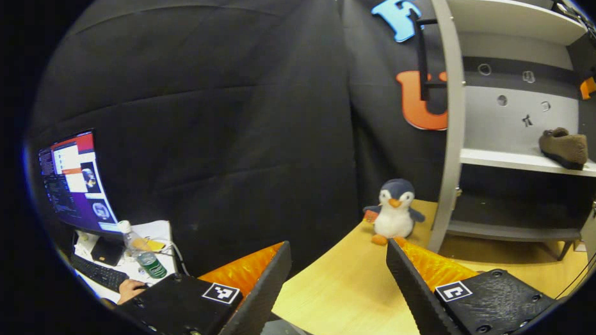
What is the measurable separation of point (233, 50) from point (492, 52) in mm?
872

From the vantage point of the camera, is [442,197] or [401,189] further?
[401,189]

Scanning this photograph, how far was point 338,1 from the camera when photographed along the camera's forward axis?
748mm

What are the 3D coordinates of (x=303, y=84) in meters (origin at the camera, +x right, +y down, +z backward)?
(0.008, -0.370, -0.742)

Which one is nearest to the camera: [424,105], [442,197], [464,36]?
[442,197]

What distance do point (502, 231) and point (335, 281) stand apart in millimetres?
439

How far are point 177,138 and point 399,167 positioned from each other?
0.991 m

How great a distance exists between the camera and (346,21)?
0.778m

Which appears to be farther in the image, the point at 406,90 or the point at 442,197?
the point at 406,90

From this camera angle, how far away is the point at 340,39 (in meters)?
0.793

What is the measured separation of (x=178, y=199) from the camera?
572 mm

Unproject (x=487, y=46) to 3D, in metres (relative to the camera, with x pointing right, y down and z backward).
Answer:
(0.591, -0.454, -0.326)

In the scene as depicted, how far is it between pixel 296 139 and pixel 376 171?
53.0 centimetres

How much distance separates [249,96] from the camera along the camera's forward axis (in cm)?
63.5

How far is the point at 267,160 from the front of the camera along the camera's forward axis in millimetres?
731

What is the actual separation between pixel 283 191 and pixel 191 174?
359 millimetres

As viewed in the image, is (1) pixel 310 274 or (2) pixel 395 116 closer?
(1) pixel 310 274

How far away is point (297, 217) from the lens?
0.863 meters

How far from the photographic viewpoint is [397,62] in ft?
2.508

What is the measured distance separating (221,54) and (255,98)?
8.60 inches

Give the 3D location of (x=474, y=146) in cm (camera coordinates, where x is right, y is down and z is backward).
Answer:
(58.0, -7.2, -49.2)

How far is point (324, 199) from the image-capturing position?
94.3 cm

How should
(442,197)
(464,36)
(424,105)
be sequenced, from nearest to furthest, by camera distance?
(442,197)
(464,36)
(424,105)
